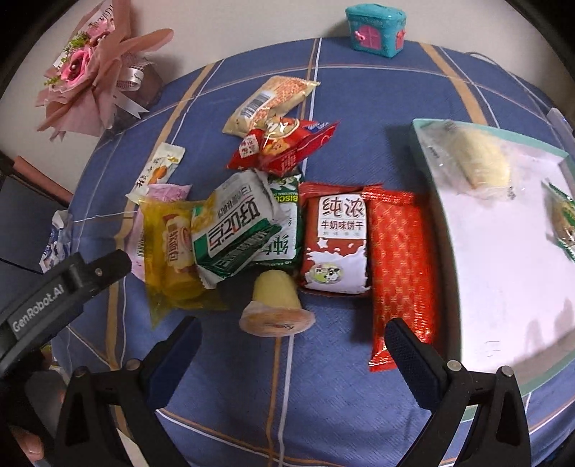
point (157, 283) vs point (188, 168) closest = Point (157, 283).
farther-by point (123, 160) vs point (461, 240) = 0.160 metres.
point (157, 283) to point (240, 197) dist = 0.091 metres.
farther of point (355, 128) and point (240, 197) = Point (355, 128).
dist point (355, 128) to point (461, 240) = 0.140 metres.
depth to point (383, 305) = 0.121 metres.
